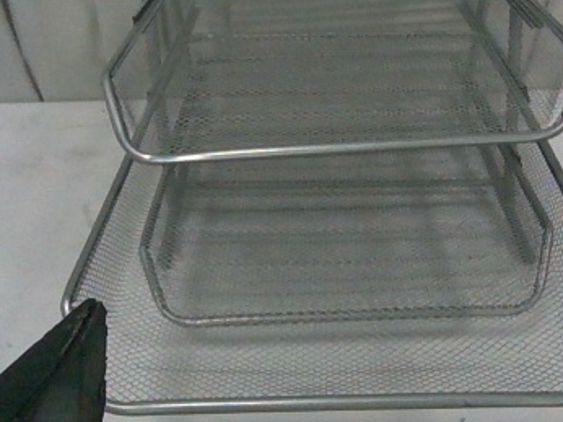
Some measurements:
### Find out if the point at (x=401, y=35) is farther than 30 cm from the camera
Yes

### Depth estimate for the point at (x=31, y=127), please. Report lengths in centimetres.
70.9 cm

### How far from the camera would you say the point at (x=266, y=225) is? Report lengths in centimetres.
55.1 cm

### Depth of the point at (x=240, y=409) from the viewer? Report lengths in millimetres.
299 mm

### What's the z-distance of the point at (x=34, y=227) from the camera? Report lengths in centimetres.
56.6 cm

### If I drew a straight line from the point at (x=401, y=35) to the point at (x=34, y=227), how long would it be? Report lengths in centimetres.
41.0 cm

